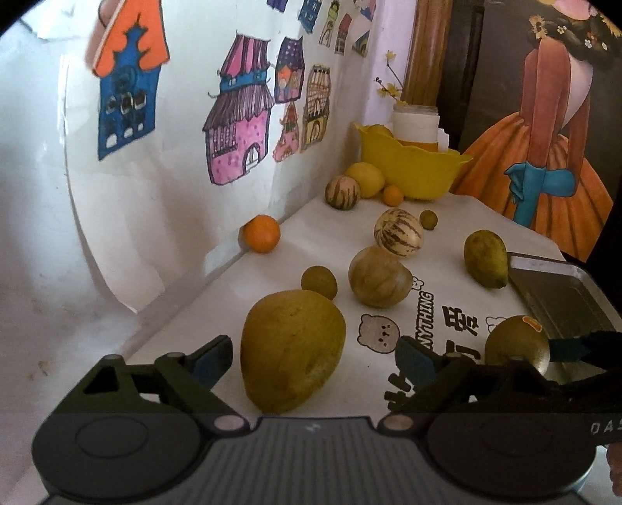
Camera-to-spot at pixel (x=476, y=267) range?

~278 millimeters

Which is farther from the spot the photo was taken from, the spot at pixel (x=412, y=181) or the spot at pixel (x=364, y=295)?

the spot at pixel (x=412, y=181)

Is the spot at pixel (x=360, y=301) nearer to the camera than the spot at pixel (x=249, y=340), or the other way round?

the spot at pixel (x=249, y=340)

